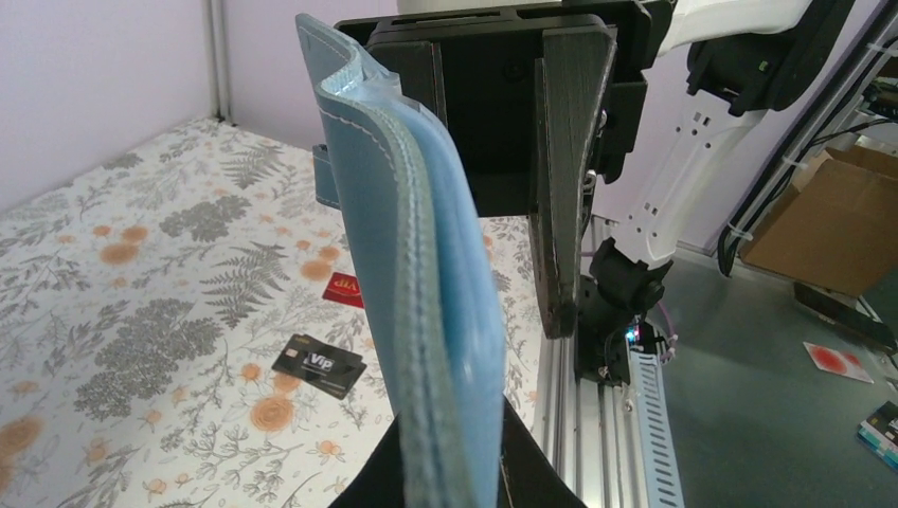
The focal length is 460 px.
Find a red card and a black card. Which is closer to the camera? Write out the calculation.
Red card: at (344, 291), depth ≈ 60.3 cm
Black card: at (316, 362), depth ≈ 50.9 cm
Compare the depths: 50.9 < 60.3
Closer: black card
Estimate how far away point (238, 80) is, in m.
0.888
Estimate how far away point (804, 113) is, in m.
0.708
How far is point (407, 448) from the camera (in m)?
0.066
